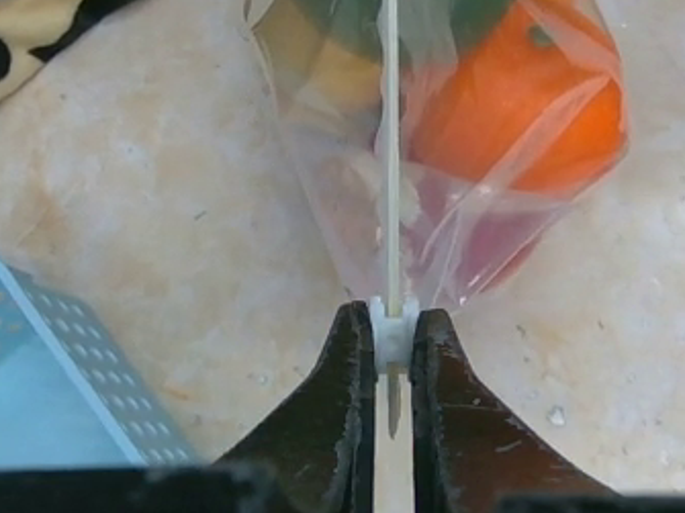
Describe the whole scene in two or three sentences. A dark gripper reaches in from the bottom of the view, holding the slider of a clear plastic bag with colourful items inside. The bag lies on a pale, mottled surface. A perforated container is at the lower left, and part of a black and yellowish item shows in the upper left corner.
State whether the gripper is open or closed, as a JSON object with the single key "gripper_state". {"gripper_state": "closed"}
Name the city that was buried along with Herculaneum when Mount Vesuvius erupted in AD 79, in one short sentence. The city was Pompeii.
Looking at this photo, is the spot at pixel (131, 313) farther from the camera than the spot at pixel (683, 509)? Yes.
In this image, which is closer: the bag at pixel (438, 43) or the spot at pixel (663, 323)? bag at pixel (438, 43)
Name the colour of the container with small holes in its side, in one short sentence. The container is light blue.
